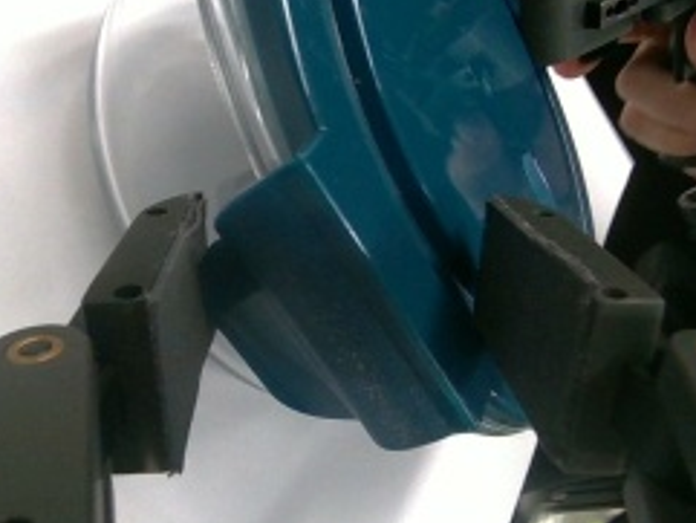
**Question:** Distance of the point at column 411, row 197 from the lens?
**Answer:** around 10.2 cm

**Question:** What is the direct line distance between the point at column 466, row 197 and the point at column 605, row 284?
**Answer:** around 4.3 cm

**Question:** Looking at this photo, is the point at column 466, row 197 or the point at column 605, row 284 farther from where the picture was taken?
**Answer:** the point at column 466, row 197

**Question:** depth check: the point at column 131, row 501 beyond the point at column 605, row 143? Write 1 for yes and 0 for no.
**Answer:** 0

